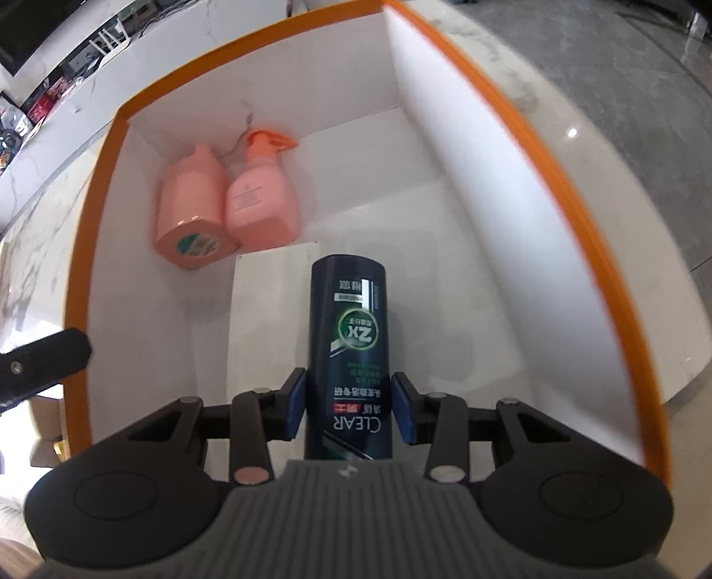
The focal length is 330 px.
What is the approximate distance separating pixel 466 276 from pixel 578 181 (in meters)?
0.130

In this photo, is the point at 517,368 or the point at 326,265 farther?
the point at 517,368

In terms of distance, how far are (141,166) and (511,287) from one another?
0.870 ft

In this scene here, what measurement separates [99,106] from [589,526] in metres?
1.978

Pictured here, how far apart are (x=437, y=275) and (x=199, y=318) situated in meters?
0.167

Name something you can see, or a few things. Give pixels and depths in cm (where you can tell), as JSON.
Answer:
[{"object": "white flat box", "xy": [272, 312], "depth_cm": 16.6}, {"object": "orange-rimmed white box", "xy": [481, 147]}, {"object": "dark blue CLEAR shampoo bottle", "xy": [349, 339]}]

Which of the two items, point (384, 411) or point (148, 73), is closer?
point (384, 411)

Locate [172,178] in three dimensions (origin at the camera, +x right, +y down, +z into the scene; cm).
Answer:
(-13.1, -8.9, 20.8)

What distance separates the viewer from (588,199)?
0.195 m

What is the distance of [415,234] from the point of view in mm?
212

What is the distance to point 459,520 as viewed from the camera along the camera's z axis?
43 mm

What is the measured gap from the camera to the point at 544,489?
0.155 ft

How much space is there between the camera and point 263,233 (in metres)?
0.205

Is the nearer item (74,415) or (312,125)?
(74,415)

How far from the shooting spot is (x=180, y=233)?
199 mm

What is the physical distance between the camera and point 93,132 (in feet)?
3.993

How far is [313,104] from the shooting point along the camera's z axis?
0.227 meters

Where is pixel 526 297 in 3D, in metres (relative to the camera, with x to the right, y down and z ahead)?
(0.087, -0.001, 0.150)
